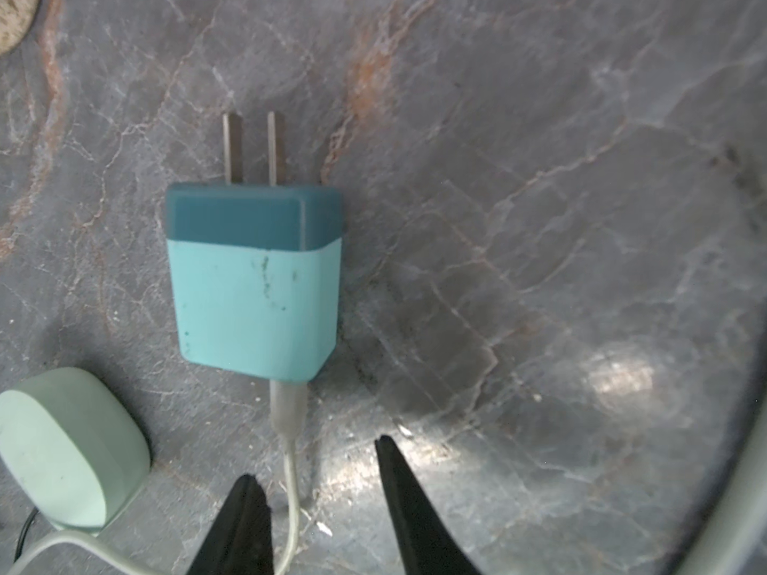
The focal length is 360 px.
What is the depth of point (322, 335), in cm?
9.8
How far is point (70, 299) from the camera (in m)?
0.16
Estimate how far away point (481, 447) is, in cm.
10.7
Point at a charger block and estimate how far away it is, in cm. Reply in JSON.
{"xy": [253, 239], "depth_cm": 9.1}
